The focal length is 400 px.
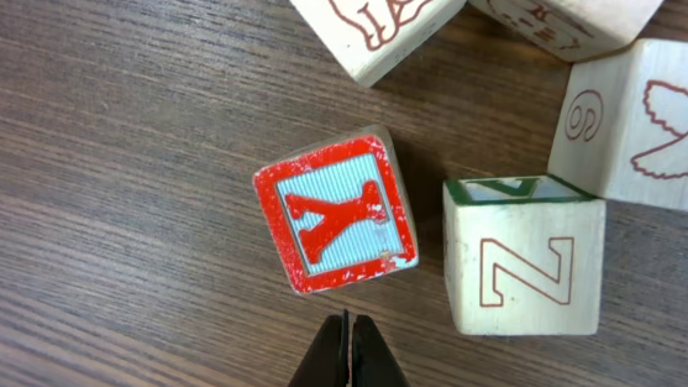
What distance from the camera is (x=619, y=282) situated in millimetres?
111

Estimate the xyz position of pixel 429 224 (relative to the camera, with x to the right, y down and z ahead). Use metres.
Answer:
(0.024, 0.009, 0.115)

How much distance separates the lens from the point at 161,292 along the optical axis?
13.3 cm

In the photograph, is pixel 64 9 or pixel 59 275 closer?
pixel 64 9

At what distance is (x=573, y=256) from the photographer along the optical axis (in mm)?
81

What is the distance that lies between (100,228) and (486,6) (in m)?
0.130

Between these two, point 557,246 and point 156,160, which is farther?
point 156,160

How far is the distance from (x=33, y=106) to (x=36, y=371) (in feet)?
0.319

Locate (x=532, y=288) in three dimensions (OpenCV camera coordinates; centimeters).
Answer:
(4.0, 2.0, 8.4)

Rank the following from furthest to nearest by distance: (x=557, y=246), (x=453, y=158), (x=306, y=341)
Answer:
(x=306, y=341) → (x=453, y=158) → (x=557, y=246)

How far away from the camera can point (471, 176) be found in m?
0.110

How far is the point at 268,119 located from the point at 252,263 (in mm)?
45

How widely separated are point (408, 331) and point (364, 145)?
69mm

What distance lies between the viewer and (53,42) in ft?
0.385

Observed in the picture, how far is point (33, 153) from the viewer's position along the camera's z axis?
127 millimetres

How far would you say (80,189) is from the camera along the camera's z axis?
12.8 centimetres

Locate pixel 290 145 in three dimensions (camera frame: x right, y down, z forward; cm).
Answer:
(-1.5, -1.4, 11.5)

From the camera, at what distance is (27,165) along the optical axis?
12.8cm

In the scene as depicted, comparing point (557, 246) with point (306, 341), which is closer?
point (557, 246)

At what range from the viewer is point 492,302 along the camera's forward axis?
8.6 cm

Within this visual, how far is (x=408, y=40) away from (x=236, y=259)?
8.4cm

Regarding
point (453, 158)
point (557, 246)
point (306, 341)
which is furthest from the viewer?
point (306, 341)

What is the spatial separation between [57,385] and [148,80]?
0.119 m
